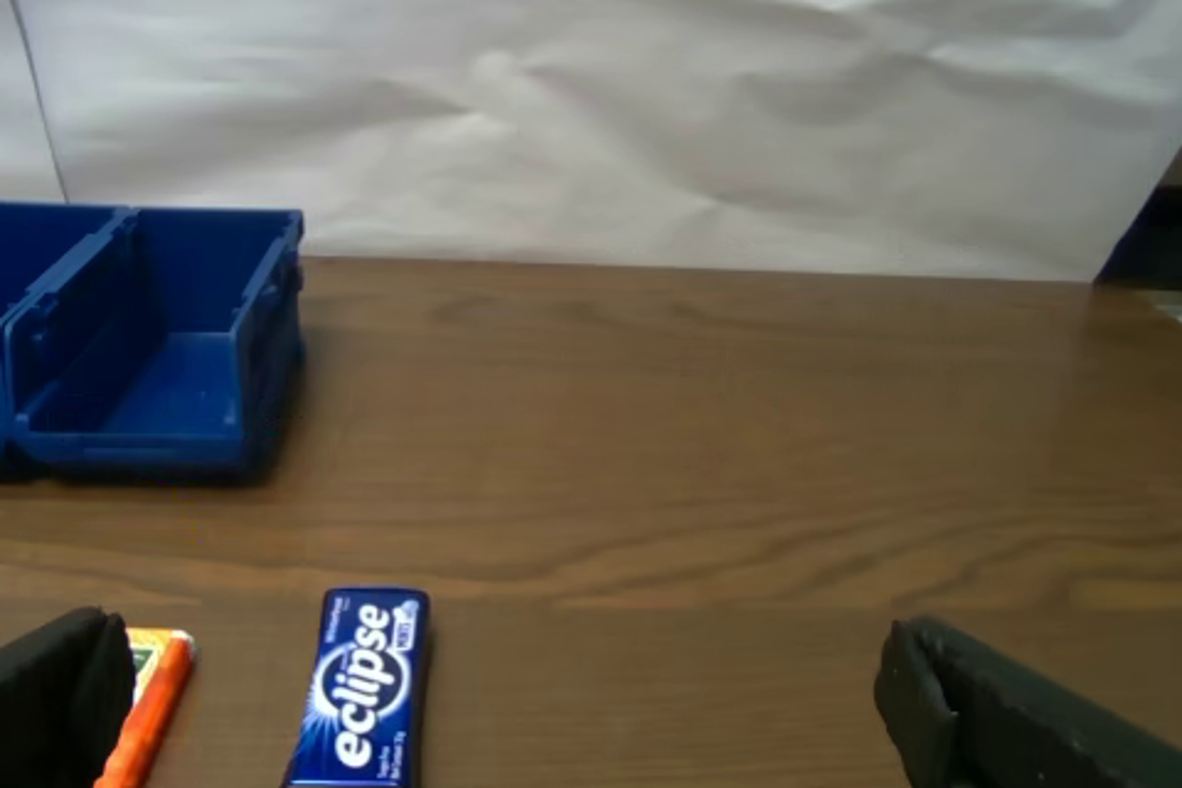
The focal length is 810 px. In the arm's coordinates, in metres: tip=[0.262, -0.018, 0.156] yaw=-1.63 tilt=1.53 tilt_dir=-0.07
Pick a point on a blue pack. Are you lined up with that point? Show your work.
Blue pack: pixel (355, 754)
Going straight down, the gripper lands: below the image
Error right in the image ≈ -0.041 m
Error up in the image ≈ 0.075 m
Image right, in the arm's axes = (cos(yaw), sin(yaw)) = (cos(-1.63), sin(-1.63)) = (-0.059, -0.998)
Image up, in the arm's axes = (-sin(yaw), cos(yaw)) = (0.998, -0.059)
Move = error right × image right + error up × image up = -0.041 × (-0.059, -0.998) + 0.075 × (0.998, -0.059) = (0.077, 0.036) m
Target = tip + move = (0.262, -0.018) + (0.077, 0.036) = (0.339, 0.018) m
Distance to move = √(0.077² + 0.036²) = 0.085 m
Lined up (within 0.02 m)? 0.085 ≥ 0.02, so no
